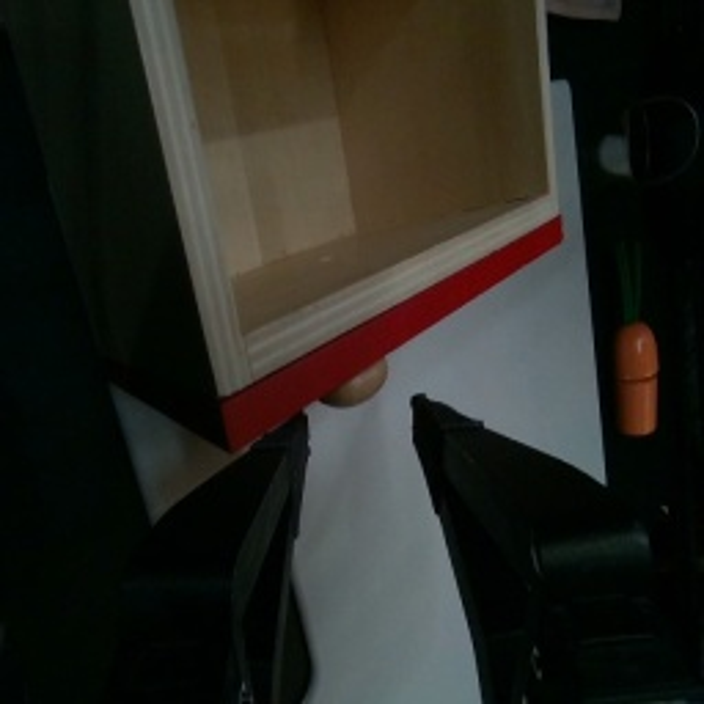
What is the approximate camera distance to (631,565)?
0.234 feet

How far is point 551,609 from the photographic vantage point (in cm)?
7.1

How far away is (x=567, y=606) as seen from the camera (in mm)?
71

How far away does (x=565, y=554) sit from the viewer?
7.1 centimetres

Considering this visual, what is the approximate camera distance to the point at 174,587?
0.228ft

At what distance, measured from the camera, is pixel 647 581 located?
0.235 ft

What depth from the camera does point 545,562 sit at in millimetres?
71

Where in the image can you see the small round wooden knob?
(353, 389)
